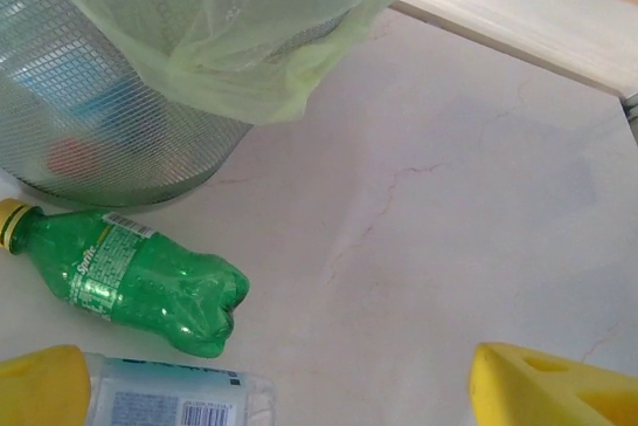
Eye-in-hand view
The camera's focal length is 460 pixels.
Is the straight-line distance between the gripper's fingertips and the bin at (60, 116) at most 20 centimetres?
Yep.

Would the green bottle need to move right or left in this photo to end up aligned with the gripper?
right

When the green bottle is moved to the bin at (60, 116), is the motion up or down in the image?
up

